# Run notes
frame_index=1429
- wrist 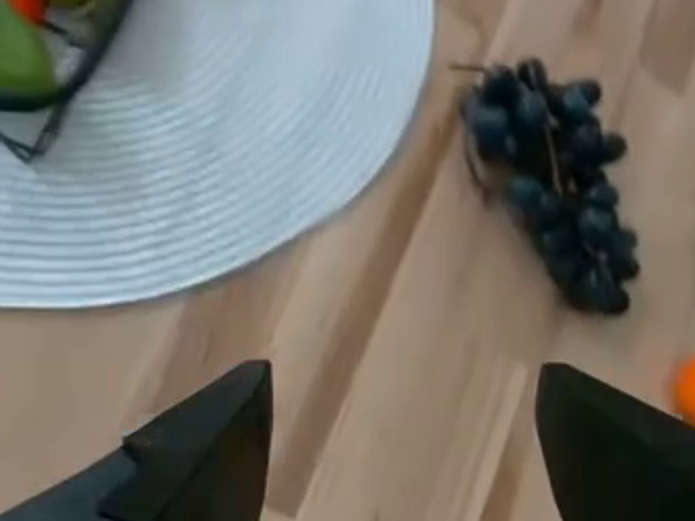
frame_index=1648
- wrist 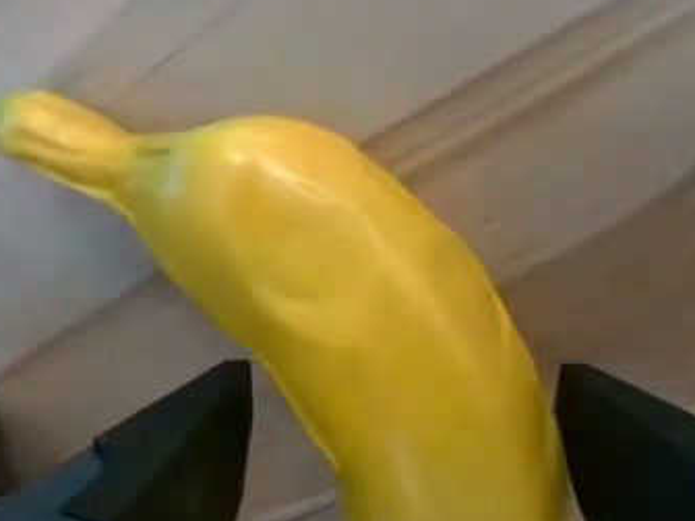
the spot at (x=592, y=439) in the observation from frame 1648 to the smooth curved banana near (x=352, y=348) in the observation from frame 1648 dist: 36 millimeters.
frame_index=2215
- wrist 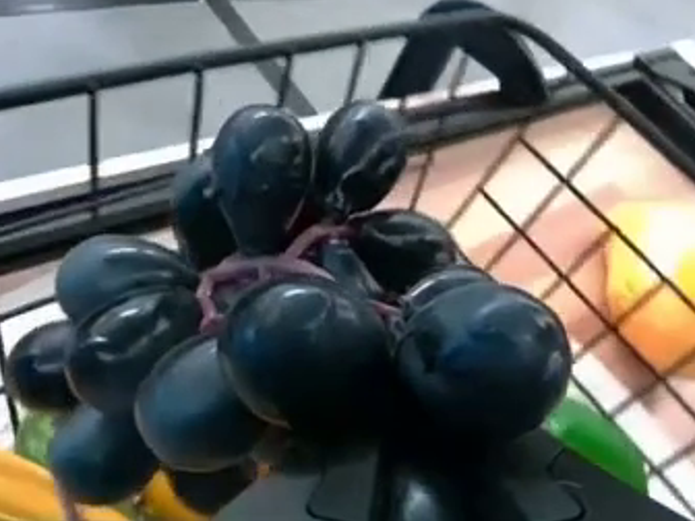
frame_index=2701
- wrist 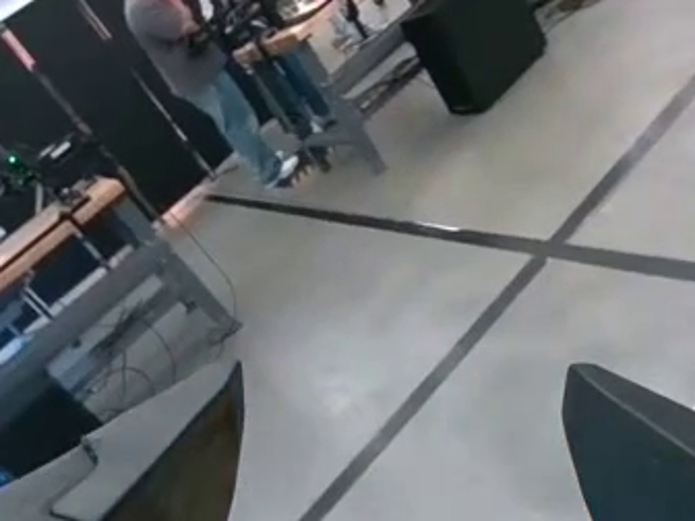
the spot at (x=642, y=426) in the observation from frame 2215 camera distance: 313 millimeters.
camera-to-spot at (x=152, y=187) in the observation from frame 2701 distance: 4463 millimeters.
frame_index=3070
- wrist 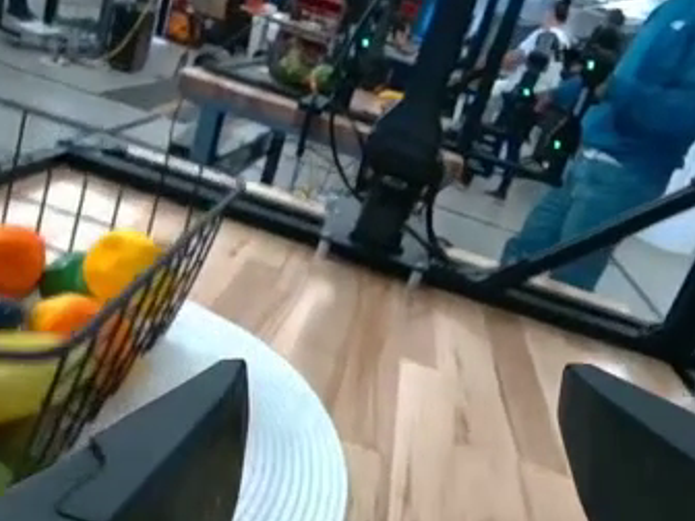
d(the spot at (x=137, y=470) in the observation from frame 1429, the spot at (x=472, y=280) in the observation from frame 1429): 298 millimeters.
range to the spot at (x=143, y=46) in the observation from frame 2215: 1711 millimeters.
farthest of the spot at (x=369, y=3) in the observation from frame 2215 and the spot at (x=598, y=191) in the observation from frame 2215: The spot at (x=369, y=3) in the observation from frame 2215.
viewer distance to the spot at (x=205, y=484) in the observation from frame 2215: 107 millimeters.
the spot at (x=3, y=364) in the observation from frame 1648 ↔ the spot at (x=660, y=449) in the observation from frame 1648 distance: 127 millimeters.
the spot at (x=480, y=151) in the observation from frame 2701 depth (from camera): 3076 millimeters.
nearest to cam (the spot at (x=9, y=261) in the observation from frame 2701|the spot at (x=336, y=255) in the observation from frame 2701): The spot at (x=9, y=261) in the observation from frame 2701.
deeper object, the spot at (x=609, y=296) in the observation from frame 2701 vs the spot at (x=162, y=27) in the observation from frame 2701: The spot at (x=162, y=27) in the observation from frame 2701.
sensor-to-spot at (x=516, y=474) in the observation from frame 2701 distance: 1587 millimeters.
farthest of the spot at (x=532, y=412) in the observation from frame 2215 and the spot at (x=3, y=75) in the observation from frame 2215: The spot at (x=3, y=75) in the observation from frame 2215.
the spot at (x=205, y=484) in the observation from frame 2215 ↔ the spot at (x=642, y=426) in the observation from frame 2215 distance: 266 millimeters.
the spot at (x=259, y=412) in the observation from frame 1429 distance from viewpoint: 95 millimeters.
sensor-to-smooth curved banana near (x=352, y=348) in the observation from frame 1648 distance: 95 millimeters.
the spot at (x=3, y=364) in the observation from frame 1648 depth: 141 millimeters.
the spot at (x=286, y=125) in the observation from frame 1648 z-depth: 98 millimeters.
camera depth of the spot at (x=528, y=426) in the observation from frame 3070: 521 millimeters.
